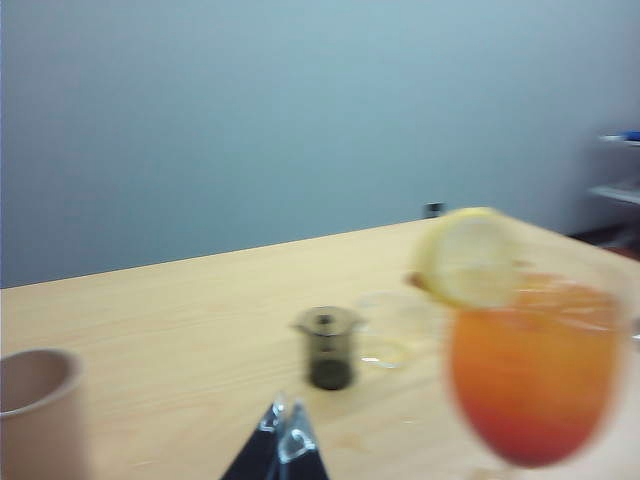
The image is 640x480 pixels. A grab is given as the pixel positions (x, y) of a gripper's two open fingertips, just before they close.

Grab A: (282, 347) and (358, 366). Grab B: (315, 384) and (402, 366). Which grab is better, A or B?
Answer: A

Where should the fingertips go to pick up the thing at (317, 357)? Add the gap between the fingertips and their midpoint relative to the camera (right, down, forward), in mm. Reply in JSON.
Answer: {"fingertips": [[286, 345], [368, 344]], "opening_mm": 81, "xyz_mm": [-1, 103, 449]}

